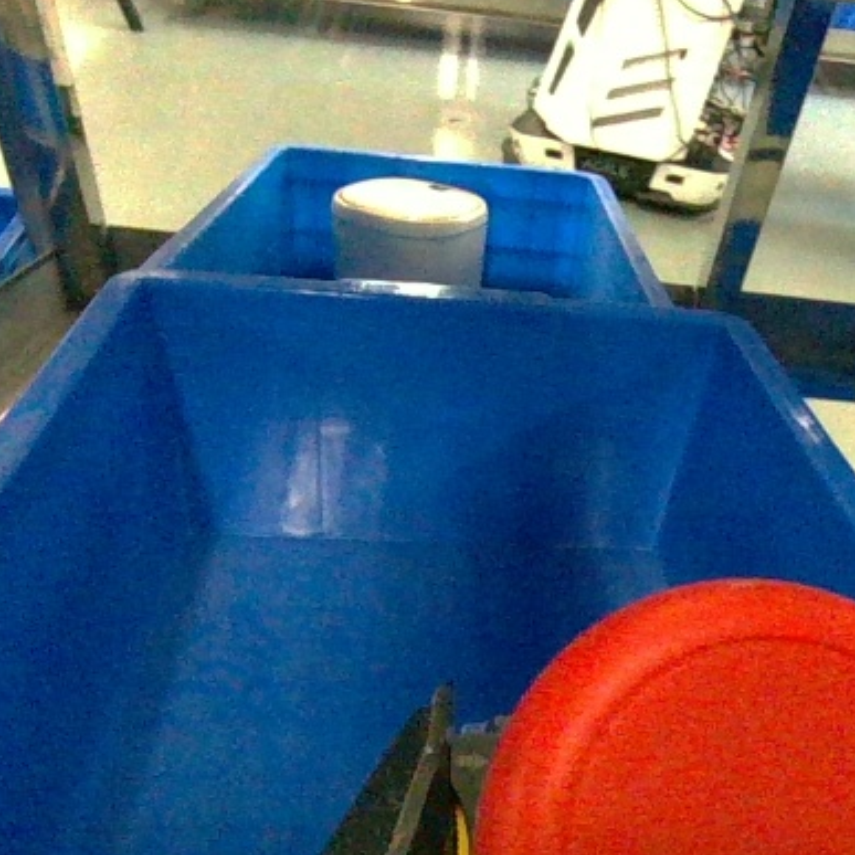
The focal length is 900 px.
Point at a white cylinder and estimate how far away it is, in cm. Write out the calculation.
Pixel: (412, 228)
Opposite edges: (332, 225), (484, 236)
Span in pixels = √((484 − 332)² + (236 − 225)²) = 152 px
Actual span ≈ 14.0 cm
Depth = focal length × actual span ÷ span in pixels = 900 × 14.0 ÷ 152 = 82.9 cm
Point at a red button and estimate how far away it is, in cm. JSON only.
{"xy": [769, 845], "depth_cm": 6.0}
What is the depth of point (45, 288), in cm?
87.0
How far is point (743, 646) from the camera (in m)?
0.064
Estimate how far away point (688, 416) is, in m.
0.554
